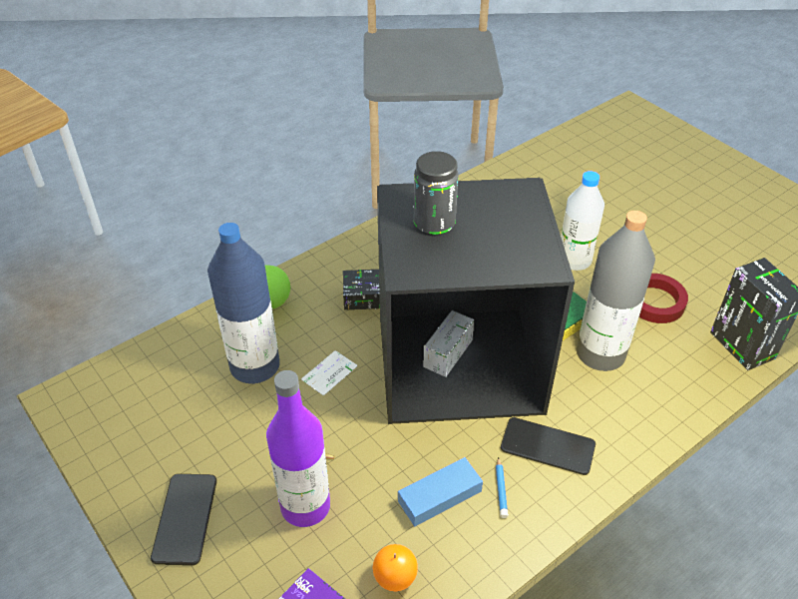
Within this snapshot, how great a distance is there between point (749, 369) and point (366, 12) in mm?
2948

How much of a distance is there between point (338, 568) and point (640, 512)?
3.739 feet

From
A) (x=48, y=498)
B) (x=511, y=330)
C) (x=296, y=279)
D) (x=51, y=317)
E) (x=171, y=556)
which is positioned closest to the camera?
(x=171, y=556)

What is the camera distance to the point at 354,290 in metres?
1.53

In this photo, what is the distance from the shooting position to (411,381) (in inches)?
56.11

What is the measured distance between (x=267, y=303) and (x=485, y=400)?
39.4 centimetres

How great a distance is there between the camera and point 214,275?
1269 millimetres

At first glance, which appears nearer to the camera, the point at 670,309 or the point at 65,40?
the point at 670,309

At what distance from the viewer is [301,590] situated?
114.8cm

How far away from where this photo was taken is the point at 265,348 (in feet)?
4.55

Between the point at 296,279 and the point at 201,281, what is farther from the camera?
the point at 201,281

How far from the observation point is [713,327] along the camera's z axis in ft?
4.92

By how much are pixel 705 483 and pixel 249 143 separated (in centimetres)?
202.1

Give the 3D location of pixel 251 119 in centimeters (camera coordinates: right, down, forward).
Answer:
(-58.3, -71.3, 330.8)

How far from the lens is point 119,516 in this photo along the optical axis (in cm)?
125.4

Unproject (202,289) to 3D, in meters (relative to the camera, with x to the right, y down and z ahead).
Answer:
(-0.620, -0.033, 2.643)

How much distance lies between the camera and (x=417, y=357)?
1.46m

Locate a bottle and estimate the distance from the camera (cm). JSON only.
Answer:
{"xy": [615, 296], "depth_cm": 132.1}
